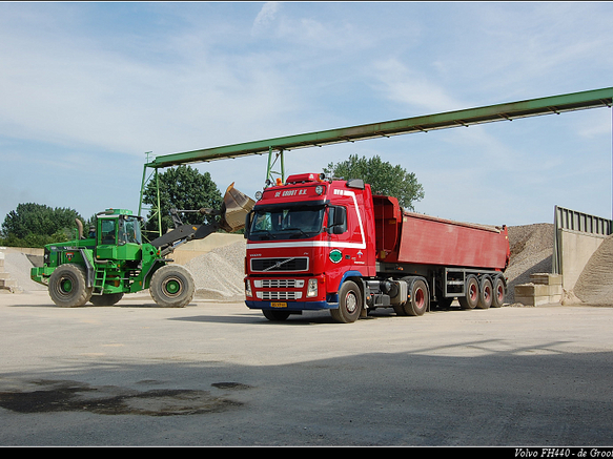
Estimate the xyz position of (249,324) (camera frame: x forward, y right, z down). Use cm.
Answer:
(1487, -143, 238)

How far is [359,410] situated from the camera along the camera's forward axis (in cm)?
546

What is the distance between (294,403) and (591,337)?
762cm

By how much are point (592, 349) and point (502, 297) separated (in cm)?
1393

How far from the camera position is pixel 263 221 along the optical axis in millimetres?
14885

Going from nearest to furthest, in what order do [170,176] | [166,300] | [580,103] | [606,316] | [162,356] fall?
1. [162,356]
2. [606,316]
3. [166,300]
4. [580,103]
5. [170,176]

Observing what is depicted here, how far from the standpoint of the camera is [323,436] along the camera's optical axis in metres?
4.56

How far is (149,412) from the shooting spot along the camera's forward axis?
534cm

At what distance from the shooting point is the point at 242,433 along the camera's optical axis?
4.63 m

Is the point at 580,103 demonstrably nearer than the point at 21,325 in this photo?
No

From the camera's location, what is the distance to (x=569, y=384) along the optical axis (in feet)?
21.7

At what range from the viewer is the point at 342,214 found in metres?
14.4

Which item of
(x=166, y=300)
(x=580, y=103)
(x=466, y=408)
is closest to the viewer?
(x=466, y=408)

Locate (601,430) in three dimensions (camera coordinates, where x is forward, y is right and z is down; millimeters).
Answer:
(4751, 2357, 1603)

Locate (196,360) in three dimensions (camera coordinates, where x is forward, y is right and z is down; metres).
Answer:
(8.50, -1.59, 1.89)

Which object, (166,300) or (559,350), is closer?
(559,350)

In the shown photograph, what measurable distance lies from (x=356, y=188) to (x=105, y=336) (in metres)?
7.08

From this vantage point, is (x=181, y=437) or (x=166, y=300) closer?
(x=181, y=437)

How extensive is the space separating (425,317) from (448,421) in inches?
484

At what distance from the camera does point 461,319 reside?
15.9 m

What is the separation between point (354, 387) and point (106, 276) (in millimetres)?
16849

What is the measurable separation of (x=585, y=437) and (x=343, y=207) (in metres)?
10.2

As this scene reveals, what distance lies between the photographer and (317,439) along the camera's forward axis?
448 cm
